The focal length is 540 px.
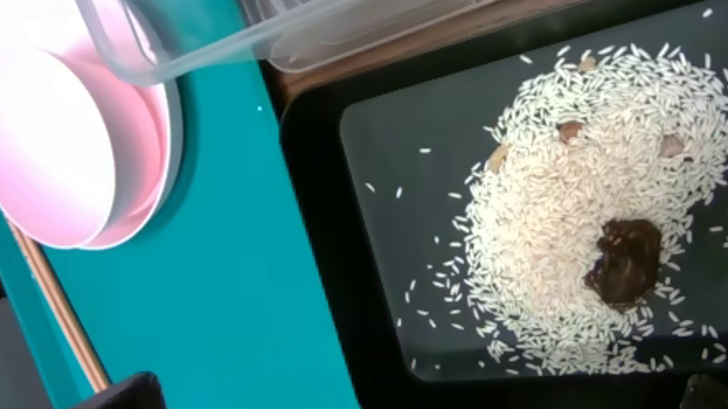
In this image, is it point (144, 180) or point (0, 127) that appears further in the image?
point (0, 127)

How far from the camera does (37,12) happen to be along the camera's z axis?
14.68 inches

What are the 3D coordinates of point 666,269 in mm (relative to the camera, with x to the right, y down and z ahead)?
(142, 31, 237)

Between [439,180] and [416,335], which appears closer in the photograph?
[439,180]

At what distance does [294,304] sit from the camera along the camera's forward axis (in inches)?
13.67

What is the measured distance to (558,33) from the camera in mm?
236

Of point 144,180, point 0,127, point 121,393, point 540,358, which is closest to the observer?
point 121,393

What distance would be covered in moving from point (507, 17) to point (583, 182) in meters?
0.085

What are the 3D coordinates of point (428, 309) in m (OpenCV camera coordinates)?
(0.037, 0.059, 0.302)

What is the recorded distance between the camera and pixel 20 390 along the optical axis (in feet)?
1.570

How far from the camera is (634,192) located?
0.235 m

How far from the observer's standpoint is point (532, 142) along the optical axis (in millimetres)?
252

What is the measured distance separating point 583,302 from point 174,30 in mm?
231

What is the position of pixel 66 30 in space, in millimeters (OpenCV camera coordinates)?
(-193, -114, 370)

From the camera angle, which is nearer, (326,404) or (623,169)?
(623,169)

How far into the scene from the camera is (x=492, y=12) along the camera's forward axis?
9.77 inches

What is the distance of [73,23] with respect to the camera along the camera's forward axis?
36.6 centimetres

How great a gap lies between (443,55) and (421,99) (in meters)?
0.026

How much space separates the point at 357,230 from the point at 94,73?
0.576ft

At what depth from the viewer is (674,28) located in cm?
21.4

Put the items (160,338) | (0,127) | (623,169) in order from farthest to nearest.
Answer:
(160,338) > (0,127) > (623,169)

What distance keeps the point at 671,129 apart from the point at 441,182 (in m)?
0.112

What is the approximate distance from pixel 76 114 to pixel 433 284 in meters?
0.266
